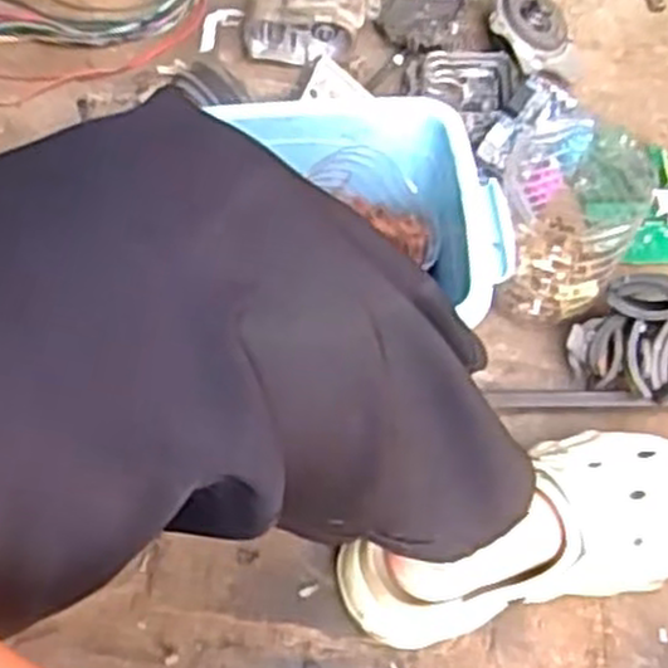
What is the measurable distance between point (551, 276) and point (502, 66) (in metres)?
0.25

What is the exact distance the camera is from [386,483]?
17.44 inches

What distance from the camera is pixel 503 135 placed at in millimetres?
838

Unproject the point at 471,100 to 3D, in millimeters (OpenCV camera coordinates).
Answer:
(127, -217, 867)

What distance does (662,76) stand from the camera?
2.926 ft

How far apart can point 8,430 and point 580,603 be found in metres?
0.51

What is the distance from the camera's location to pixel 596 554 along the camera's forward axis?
2.102ft

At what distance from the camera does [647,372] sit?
72.0 cm

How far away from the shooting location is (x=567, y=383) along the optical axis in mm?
754

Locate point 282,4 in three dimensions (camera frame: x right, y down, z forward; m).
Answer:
(-0.049, -0.315, 0.884)

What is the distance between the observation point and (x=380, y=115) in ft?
2.36

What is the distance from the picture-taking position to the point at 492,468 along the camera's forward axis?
1.589 ft

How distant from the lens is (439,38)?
0.89 metres

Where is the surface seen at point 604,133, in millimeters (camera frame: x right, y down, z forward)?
(245, -182, 855)
